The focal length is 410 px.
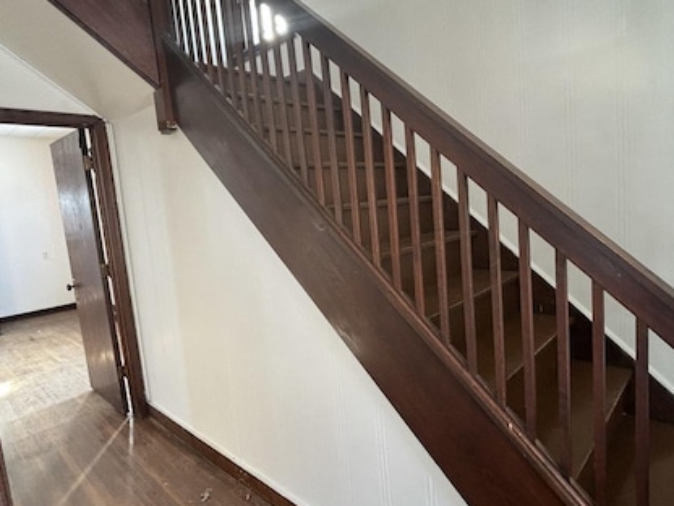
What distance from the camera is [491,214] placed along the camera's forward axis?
1014 mm

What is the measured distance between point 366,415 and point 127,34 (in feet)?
6.65

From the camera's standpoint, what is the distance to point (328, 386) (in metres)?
1.67

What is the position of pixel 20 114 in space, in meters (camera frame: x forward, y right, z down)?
(2.59, -1.85, -0.82)

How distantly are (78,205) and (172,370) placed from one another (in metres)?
1.42

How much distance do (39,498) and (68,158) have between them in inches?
85.4

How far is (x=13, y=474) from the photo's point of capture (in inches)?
103

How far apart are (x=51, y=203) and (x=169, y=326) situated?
545cm

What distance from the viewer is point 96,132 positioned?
112 inches

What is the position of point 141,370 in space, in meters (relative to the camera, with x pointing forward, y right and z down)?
(3.12, -1.38, 0.85)

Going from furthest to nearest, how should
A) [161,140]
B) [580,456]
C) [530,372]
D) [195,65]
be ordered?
[161,140] > [195,65] > [580,456] > [530,372]

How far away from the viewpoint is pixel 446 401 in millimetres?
1200

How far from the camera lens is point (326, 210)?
4.88 ft

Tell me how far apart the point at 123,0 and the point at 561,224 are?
7.11 ft

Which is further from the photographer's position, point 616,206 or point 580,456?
point 616,206

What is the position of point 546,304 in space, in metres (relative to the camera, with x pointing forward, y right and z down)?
(1.93, 1.06, 0.25)

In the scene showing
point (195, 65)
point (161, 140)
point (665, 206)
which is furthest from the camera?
point (161, 140)

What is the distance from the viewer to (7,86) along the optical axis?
2.48m

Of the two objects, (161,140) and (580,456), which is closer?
(580,456)

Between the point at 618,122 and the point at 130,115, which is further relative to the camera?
the point at 130,115

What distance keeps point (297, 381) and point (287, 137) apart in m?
1.04

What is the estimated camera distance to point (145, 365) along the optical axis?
3.11m

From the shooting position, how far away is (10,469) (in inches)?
105
